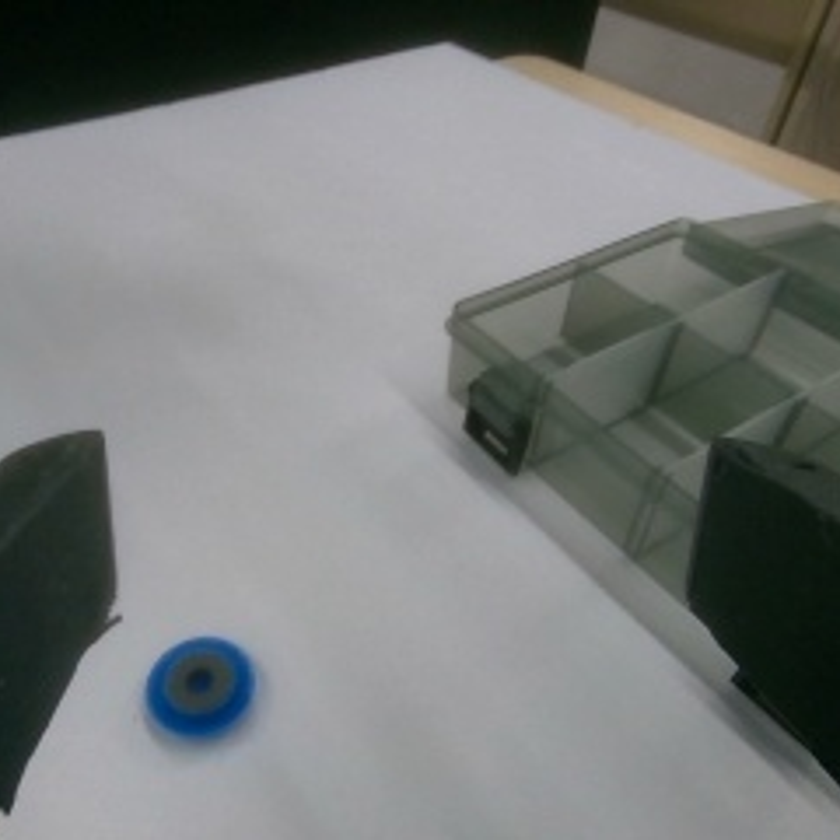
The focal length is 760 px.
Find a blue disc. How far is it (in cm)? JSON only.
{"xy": [201, 680], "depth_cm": 20.6}
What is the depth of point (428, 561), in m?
0.240
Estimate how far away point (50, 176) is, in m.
0.439
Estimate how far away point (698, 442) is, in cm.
27.6
